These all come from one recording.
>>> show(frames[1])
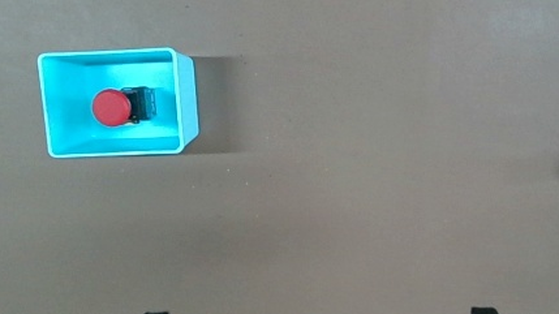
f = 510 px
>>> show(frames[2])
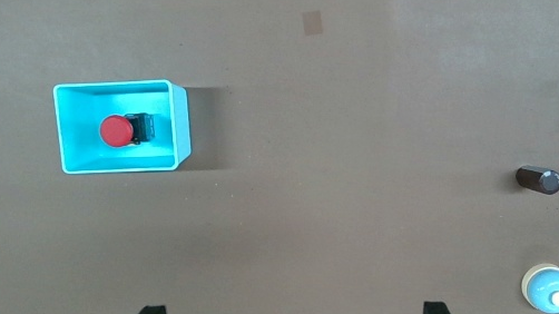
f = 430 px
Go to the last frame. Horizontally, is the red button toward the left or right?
left
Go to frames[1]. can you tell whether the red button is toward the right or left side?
left
